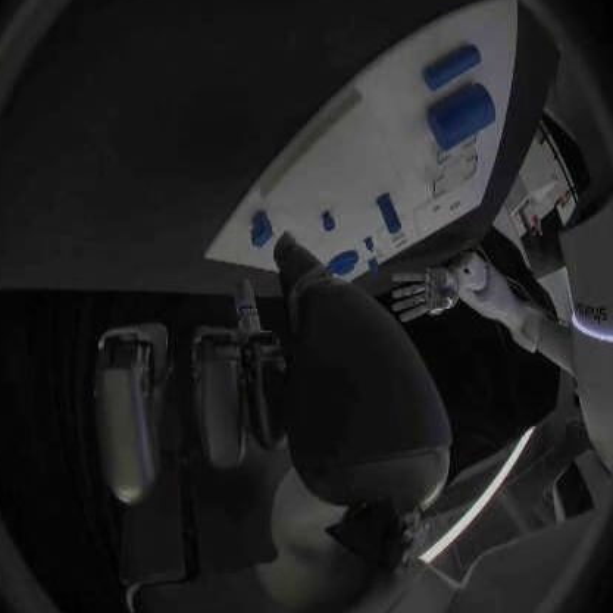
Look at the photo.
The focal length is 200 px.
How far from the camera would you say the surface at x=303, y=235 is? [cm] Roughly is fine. around 26 centimetres
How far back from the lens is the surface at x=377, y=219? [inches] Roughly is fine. around 11 inches
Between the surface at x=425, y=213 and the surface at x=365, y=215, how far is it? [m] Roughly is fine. around 0.14 metres
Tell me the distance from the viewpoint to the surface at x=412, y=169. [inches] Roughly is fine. around 8 inches
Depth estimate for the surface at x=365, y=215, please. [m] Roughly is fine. around 0.24 metres
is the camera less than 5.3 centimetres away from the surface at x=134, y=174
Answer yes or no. no
